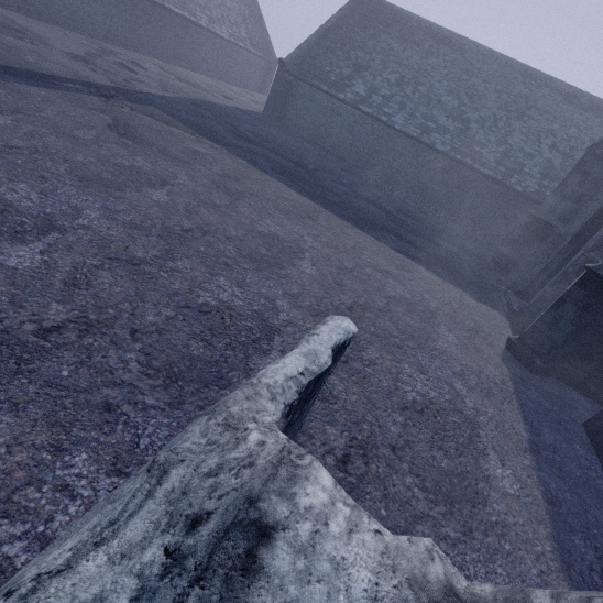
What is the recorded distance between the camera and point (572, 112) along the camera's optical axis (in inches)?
866

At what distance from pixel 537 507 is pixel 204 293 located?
520 centimetres

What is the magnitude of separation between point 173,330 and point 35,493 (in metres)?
2.10

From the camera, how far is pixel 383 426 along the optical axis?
14.7ft

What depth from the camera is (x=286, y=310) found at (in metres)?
5.65

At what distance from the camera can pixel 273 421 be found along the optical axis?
1473 millimetres

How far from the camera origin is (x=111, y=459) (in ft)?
9.10

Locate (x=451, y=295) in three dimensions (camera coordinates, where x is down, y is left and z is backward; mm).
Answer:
(-161, -4122, -9858)

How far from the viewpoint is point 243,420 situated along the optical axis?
1.45m

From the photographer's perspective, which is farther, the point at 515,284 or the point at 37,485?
the point at 515,284

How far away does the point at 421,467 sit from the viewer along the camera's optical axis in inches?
165

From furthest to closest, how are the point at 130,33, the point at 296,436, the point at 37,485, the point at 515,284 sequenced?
1. the point at 130,33
2. the point at 515,284
3. the point at 296,436
4. the point at 37,485

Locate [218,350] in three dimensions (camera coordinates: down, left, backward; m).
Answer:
(0.60, 1.03, -4.27)

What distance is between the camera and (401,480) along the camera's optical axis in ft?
12.8

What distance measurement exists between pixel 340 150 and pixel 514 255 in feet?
43.2

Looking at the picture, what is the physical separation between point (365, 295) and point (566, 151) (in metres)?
21.0

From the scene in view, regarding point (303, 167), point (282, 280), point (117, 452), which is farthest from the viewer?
point (303, 167)

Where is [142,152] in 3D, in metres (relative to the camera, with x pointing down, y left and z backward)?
(-3.64, 3.90, -8.56)

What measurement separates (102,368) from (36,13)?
22.7m

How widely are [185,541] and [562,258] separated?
43.7 ft

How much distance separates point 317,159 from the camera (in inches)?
729

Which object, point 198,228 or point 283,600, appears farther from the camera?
point 198,228

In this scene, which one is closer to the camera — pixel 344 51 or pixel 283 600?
pixel 283 600
